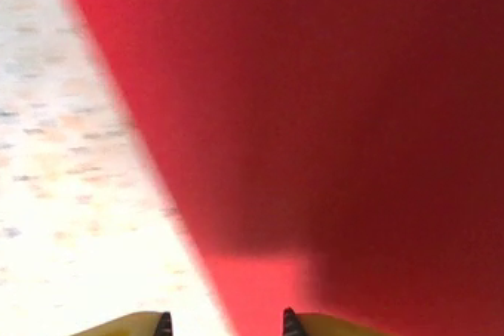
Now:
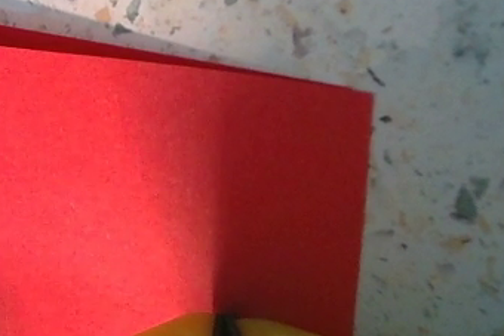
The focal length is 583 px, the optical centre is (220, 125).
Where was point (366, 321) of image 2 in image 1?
moved
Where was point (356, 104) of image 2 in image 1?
moved
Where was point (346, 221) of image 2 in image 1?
moved
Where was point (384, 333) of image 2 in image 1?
moved
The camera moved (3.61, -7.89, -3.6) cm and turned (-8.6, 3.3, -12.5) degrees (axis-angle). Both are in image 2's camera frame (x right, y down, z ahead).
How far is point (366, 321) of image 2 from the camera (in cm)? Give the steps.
Same point in image 1: it moved, so can't triangulate
Depth ≈ 7.7 cm
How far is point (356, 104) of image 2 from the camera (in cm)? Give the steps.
Same point in image 1: it moved, so can't triangulate
Depth ≈ 6.5 cm
